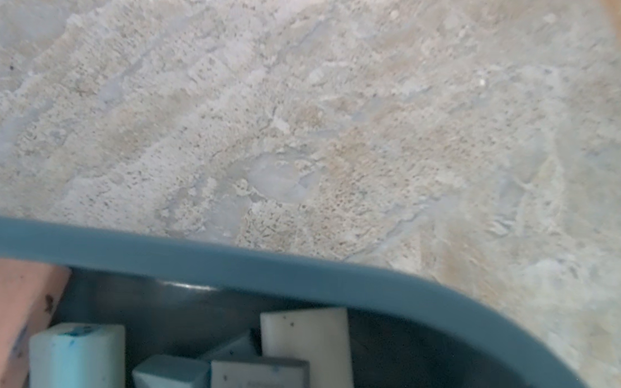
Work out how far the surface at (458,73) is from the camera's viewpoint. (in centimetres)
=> 12.6 cm, roughly.
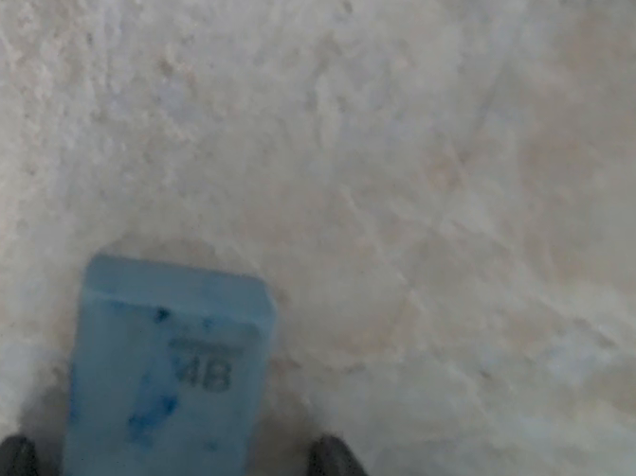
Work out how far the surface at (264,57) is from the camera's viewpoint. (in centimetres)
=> 7.9 cm, roughly.
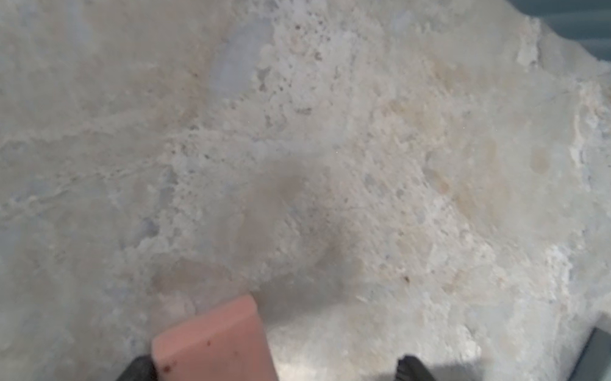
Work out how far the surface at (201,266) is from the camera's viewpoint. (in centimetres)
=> 10.0 cm, roughly.
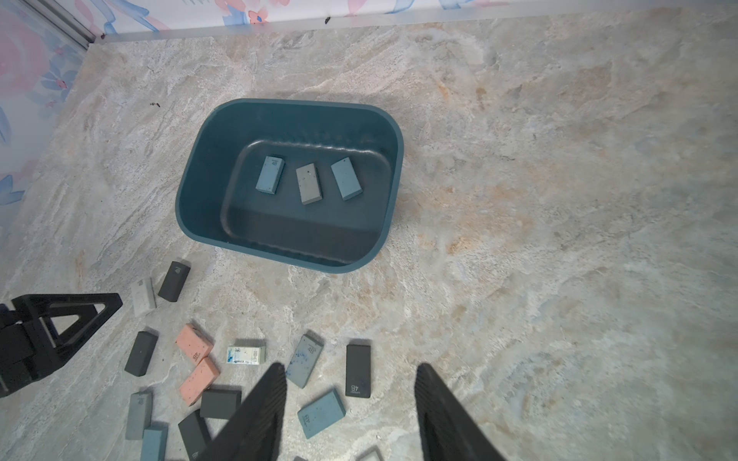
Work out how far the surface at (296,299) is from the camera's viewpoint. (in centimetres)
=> 30.3 cm, roughly.
